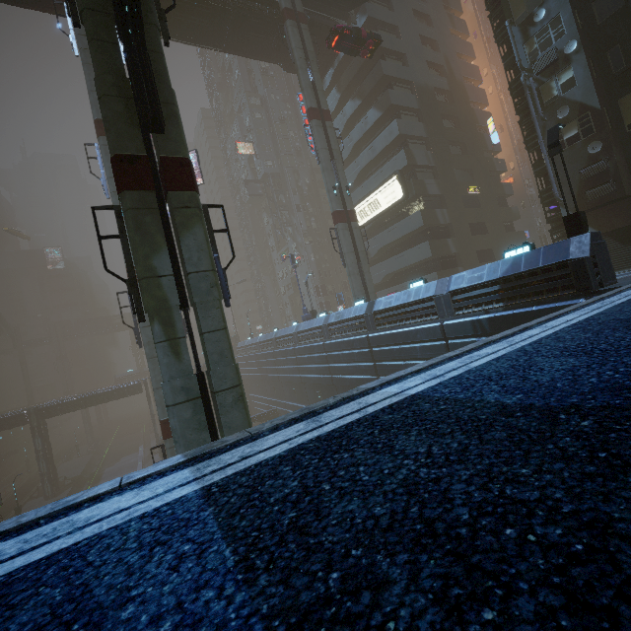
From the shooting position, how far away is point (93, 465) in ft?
183

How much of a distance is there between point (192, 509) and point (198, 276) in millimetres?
8206

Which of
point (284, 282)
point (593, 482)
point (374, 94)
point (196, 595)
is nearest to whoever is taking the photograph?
point (196, 595)

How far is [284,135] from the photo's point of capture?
56.6 meters

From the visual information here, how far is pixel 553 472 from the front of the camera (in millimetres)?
1546

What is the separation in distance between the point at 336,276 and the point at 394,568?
57643 mm

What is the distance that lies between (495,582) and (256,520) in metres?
1.20

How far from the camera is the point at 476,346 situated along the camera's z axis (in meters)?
5.48

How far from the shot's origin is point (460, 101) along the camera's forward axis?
117 ft

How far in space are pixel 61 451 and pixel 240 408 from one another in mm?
89309

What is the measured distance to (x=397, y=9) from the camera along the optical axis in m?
32.7

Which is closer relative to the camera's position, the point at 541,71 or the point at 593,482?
the point at 593,482

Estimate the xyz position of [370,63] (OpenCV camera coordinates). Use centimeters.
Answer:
(560, -2577, 3228)

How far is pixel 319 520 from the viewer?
163cm

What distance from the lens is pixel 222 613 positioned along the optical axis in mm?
1192

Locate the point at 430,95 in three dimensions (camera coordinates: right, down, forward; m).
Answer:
(12.01, -23.05, 33.00)

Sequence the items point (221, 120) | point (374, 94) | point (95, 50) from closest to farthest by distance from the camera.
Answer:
point (95, 50), point (374, 94), point (221, 120)

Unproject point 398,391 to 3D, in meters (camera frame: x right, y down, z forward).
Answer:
(1.00, 0.92, 3.78)

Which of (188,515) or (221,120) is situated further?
(221,120)

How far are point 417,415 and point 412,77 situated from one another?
39523 mm

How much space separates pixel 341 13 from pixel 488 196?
23633 mm

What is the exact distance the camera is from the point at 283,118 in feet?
186
